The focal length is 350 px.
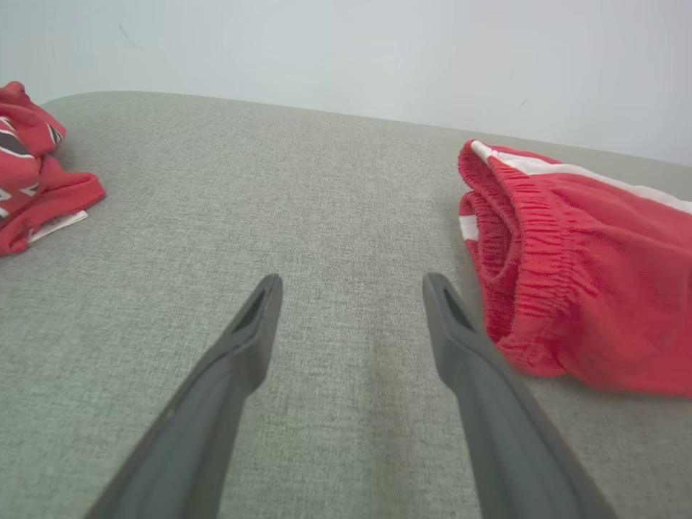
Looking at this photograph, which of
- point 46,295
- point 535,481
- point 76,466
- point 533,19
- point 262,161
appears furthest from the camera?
point 533,19

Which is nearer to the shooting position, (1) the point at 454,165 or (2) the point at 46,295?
(2) the point at 46,295

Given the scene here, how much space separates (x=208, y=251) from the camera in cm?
18.6

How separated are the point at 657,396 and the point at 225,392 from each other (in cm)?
19.1

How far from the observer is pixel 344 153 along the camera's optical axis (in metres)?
0.28

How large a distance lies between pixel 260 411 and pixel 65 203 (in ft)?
0.53

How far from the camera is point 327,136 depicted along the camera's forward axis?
307 mm

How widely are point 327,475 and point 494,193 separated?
150 mm

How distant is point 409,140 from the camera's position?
12.80 inches

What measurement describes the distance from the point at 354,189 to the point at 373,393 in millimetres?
145

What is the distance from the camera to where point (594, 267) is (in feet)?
0.43

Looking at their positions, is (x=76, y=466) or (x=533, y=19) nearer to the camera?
(x=76, y=466)

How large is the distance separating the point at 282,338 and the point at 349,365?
0.03 meters

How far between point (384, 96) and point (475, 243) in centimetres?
40.7

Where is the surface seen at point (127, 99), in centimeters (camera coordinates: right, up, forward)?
(-22.0, 16.1, 35.0)

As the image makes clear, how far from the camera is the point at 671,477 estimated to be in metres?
0.13

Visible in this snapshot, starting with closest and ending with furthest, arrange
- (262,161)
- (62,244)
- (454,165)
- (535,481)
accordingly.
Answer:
(535,481) < (62,244) < (262,161) < (454,165)

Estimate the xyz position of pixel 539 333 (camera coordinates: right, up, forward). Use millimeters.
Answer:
(79, -30, 139)

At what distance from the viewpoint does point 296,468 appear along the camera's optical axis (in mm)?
120

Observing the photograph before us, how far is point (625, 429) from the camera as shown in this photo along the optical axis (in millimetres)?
140

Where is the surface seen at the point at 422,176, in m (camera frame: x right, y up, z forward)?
(0.058, 0.062, 0.265)

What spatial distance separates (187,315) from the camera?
0.514 feet

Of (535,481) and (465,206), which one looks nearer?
(535,481)
